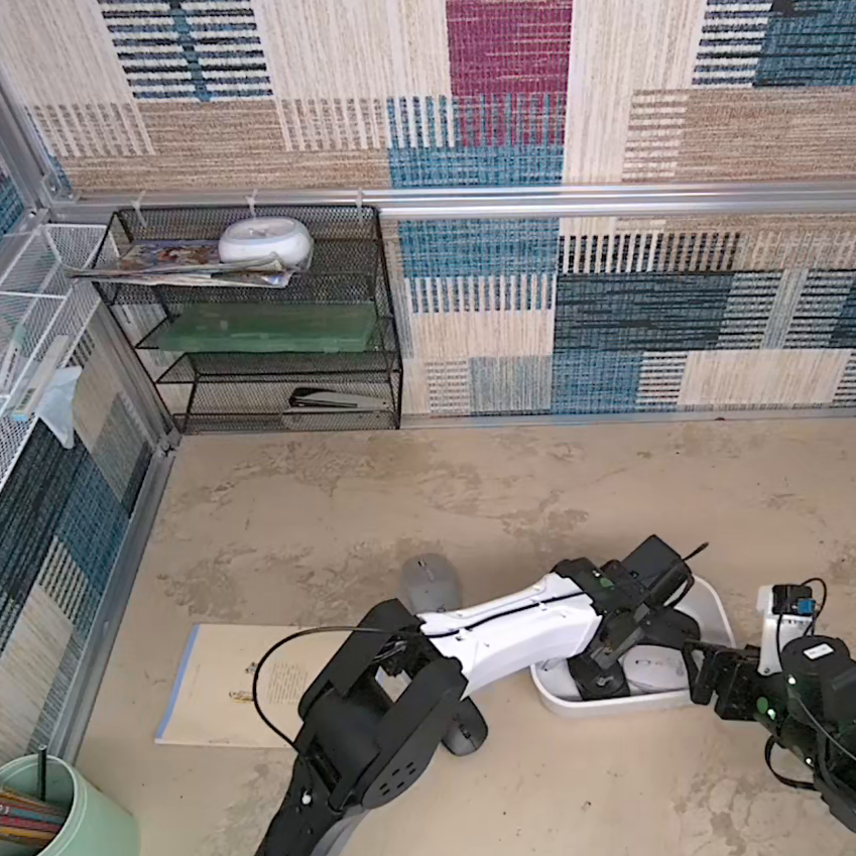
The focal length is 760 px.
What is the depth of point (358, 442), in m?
1.205
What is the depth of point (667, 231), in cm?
102.3
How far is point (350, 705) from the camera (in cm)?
56.3
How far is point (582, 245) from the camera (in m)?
1.038
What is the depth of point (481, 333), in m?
1.148
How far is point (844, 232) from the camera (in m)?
1.025
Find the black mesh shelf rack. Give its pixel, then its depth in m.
(257, 318), 1.090 m
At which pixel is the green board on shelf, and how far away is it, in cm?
(264, 328), 98.6 cm
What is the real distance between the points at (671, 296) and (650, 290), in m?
0.036
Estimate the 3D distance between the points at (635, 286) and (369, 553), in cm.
53.5
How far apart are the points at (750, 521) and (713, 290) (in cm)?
33.8
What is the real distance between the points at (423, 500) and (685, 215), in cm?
53.4
